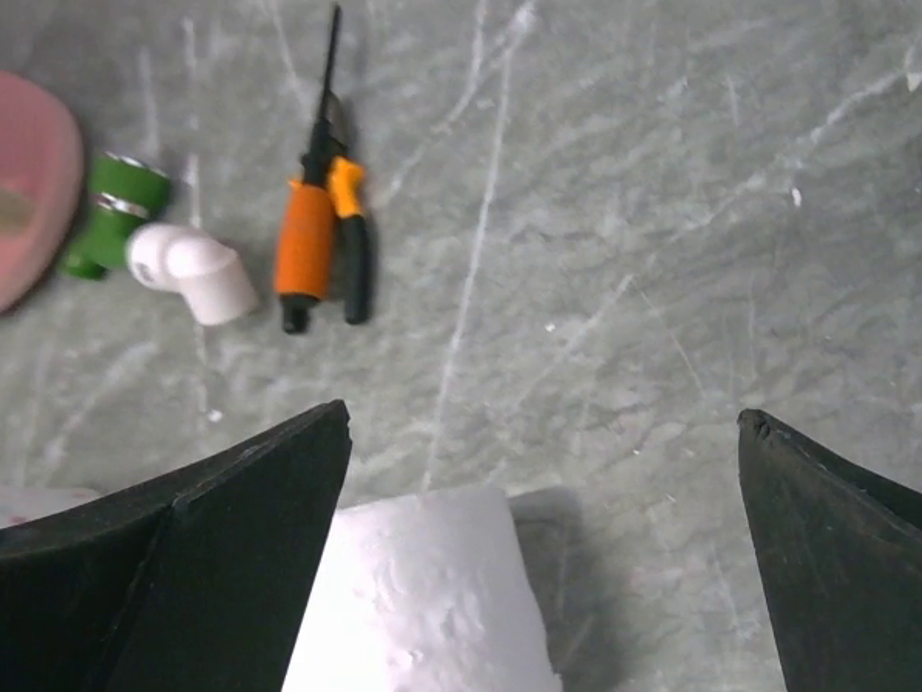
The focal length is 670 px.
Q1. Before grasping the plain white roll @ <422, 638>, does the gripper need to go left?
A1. yep

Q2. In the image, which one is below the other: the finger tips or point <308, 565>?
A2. point <308, 565>

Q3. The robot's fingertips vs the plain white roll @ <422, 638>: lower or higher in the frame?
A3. higher

